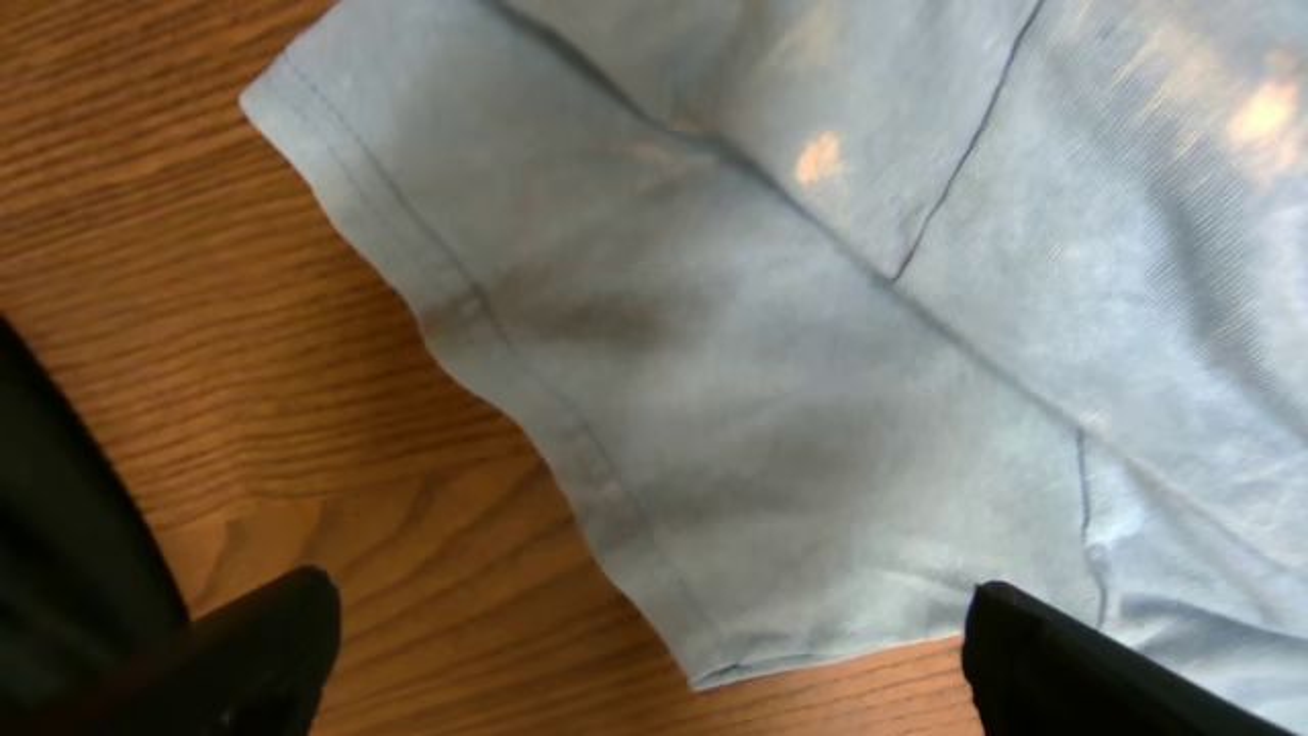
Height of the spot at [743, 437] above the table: 0.0 centimeters
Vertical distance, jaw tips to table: 7.4 centimeters
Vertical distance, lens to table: 15.3 centimeters
